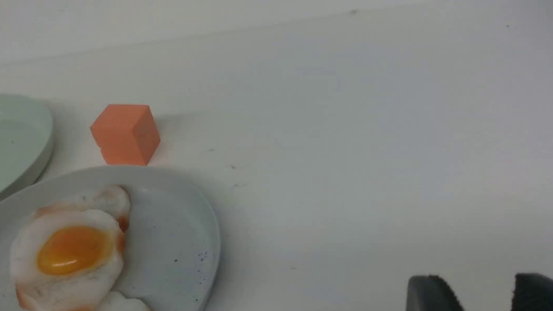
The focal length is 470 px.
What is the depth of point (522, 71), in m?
0.423
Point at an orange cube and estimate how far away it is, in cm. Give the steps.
Location: (125, 134)
Opposite edges: (92, 133), (159, 135)
Size in pixels = √((159 − 92)² + (135 − 133)²) = 67 px
Physical size ≈ 5.1 cm
Distance = focal length × physical size ÷ size in pixels = 470 × 5.1 ÷ 67 = 35.8 cm
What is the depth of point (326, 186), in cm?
34.4
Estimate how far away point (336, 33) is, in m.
0.523
